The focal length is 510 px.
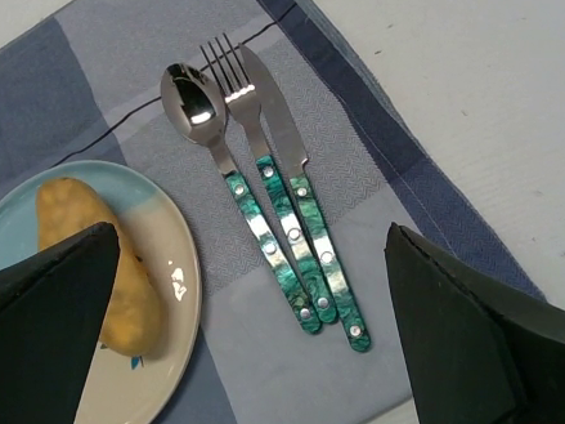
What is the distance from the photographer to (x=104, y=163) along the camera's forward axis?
37.2 centimetres

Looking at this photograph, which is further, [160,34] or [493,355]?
[160,34]

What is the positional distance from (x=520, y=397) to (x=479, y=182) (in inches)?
9.86

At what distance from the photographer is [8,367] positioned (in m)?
0.090

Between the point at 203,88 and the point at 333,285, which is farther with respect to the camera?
the point at 203,88

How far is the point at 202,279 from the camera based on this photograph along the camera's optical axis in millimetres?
337

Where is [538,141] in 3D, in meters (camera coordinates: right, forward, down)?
(0.153, 0.301, -0.043)

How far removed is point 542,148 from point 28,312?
0.294m

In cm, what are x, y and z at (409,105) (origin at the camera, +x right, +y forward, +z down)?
(8.4, 33.1, -7.1)

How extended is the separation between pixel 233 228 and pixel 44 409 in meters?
0.237

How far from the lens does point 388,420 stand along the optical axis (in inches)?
11.39

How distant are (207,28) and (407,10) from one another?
152 millimetres

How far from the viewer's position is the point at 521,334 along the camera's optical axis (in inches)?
2.92

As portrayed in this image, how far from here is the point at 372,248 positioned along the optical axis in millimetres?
311

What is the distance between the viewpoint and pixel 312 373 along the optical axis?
1.000 feet

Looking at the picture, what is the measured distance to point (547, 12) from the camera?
12.54 inches

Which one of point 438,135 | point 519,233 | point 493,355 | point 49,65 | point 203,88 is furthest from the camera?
point 49,65

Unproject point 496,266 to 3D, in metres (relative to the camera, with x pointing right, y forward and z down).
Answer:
(0.120, 0.286, 0.030)

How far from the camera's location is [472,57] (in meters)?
0.325

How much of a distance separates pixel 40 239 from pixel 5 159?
4.93 inches

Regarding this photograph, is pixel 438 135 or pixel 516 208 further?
pixel 438 135

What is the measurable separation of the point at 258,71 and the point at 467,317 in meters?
0.302

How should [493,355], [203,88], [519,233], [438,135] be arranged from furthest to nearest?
[203,88], [438,135], [519,233], [493,355]
